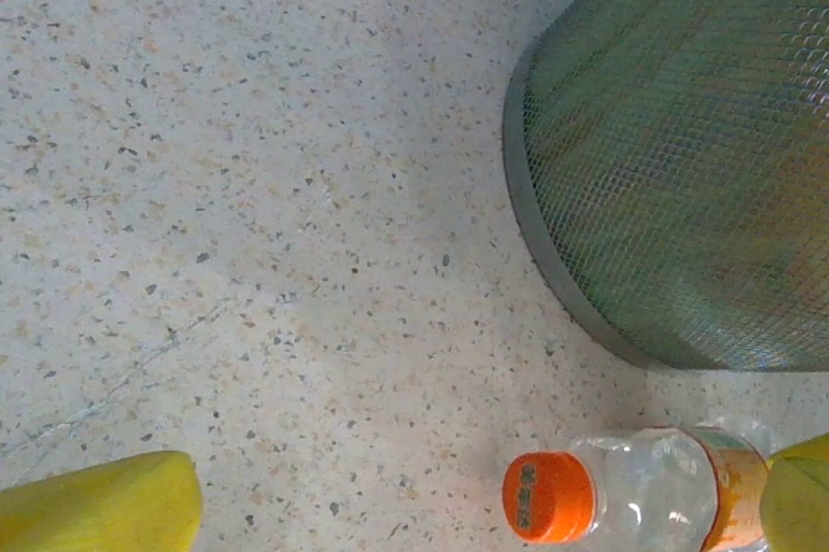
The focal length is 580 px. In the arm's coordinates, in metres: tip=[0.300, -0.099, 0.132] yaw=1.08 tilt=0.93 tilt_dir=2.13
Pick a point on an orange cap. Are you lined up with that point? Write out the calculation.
Orange cap: at (548, 485)
Where the gripper would land if lowered straight down: (275, 464)
Gap right in the picture ≈ 0.079 m
Gap up in the picture ≈ -0.005 m
Picture right, in the arm's axes = (cos(yaw), sin(yaw)) = (cos(1.08), sin(1.08)) = (0.471, 0.882)
Picture up, in the arm's axes = (-sin(yaw), cos(yaw)) = (-0.882, 0.471)
Move = gap right × picture right + gap up × picture up = 0.079 × (0.471, 0.882) + (-0.005) × (-0.882, 0.471) = (0.042, 0.067) m
New position = tip + move = (0.300, -0.099) + (0.042, 0.067) = (0.342, -0.032) m
Distance to move = √(0.042² + 0.067²) = 0.079 m
Lined up (within 0.02 m)? 0.079 ≥ 0.02, so no
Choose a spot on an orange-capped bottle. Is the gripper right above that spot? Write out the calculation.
Orange-capped bottle: at (653, 496)
Where the gripper would land if lowered straight down: (275, 464)
Gap right in the picture ≈ 0.122 m
Gap up in the picture ≈ -0.011 m
Picture right, in the arm's axes = (cos(yaw), sin(yaw)) = (cos(1.08), sin(1.08)) = (0.471, 0.882)
Picture up, in the arm's axes = (-sin(yaw), cos(yaw)) = (-0.882, 0.471)
Move = gap right × picture right + gap up × picture up = 0.122 × (0.471, 0.882) + (-0.011) × (-0.882, 0.471) = (0.067, 0.102) m
New position = tip + move = (0.300, -0.099) + (0.067, 0.102) = (0.367, 0.003) m
Distance to move = √(0.067² + 0.102²) = 0.122 m
Lined up (within 0.02 m)? 0.122 ≥ 0.02, so no
